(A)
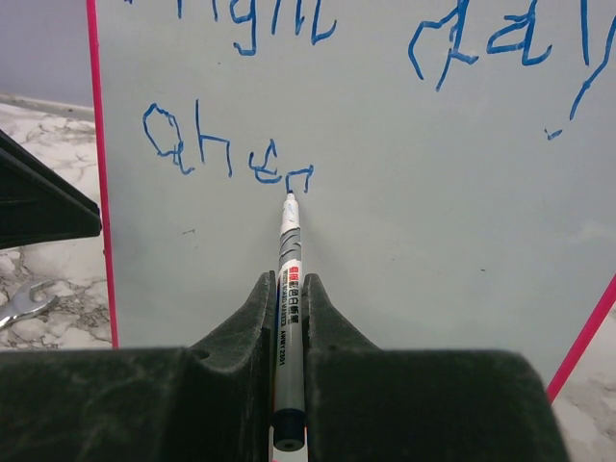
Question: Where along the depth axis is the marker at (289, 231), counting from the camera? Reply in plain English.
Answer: It's roughly 17.3 centimetres from the lens.

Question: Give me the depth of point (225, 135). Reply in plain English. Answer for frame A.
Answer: The camera is 20.6 centimetres from point (225, 135).

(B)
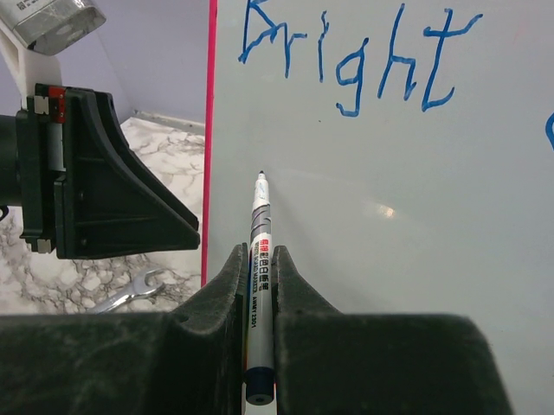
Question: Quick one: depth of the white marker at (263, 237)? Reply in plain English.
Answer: Estimated at 15.1 centimetres.

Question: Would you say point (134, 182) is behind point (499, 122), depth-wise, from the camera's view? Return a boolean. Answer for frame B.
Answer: true

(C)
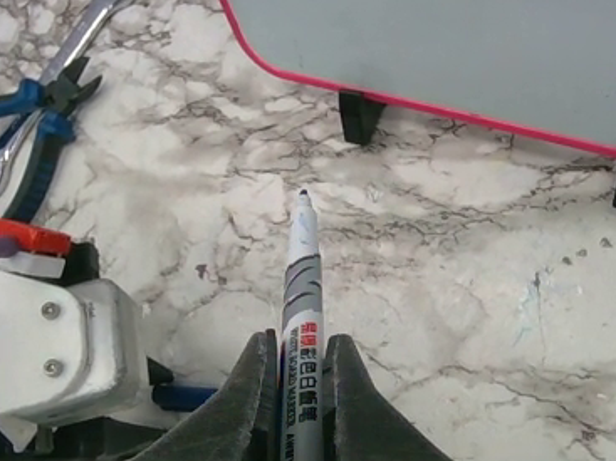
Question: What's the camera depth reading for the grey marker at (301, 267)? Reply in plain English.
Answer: Roughly 17.3 centimetres from the viewpoint.

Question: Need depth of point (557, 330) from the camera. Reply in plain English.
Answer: About 29.3 centimetres from the camera.

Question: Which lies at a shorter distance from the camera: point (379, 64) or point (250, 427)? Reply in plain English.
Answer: Point (250, 427), it seems.

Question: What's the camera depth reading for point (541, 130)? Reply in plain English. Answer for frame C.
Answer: The depth is 29.2 centimetres.

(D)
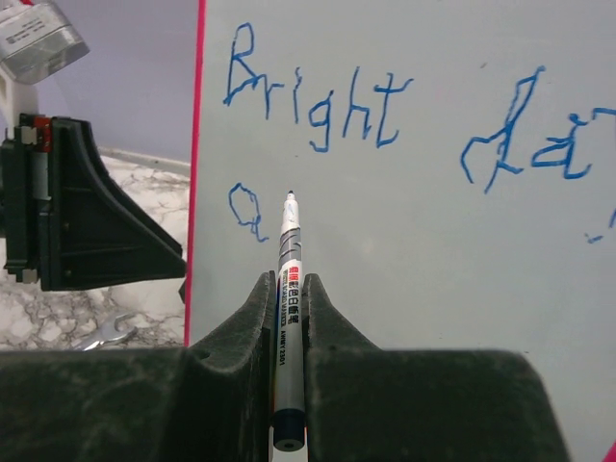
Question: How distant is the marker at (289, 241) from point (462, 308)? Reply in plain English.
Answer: Straight line: 11.1 centimetres.

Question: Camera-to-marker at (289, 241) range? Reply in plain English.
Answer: Looks like 16.6 centimetres.

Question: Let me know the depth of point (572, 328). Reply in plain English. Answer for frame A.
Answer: About 18.5 centimetres.

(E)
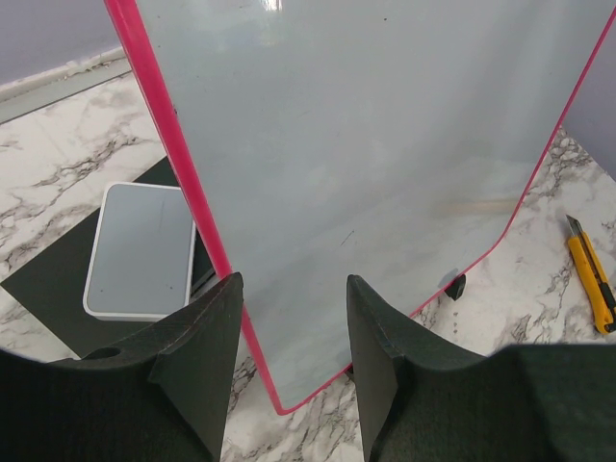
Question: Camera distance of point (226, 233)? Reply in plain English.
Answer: The camera is 14.3 centimetres from point (226, 233).

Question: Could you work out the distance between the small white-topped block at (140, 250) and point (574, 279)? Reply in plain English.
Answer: Straight line: 50.1 centimetres.

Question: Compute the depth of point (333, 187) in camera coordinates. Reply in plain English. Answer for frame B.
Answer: Close to 18.4 centimetres.

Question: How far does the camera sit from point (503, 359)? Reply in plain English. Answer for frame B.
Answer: Point (503, 359) sits about 15.7 centimetres away.

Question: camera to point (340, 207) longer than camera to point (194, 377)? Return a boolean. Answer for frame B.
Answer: true

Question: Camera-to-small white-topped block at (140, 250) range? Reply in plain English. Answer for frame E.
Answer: Roughly 27.6 centimetres.

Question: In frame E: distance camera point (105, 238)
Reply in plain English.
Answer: 27.2 centimetres.

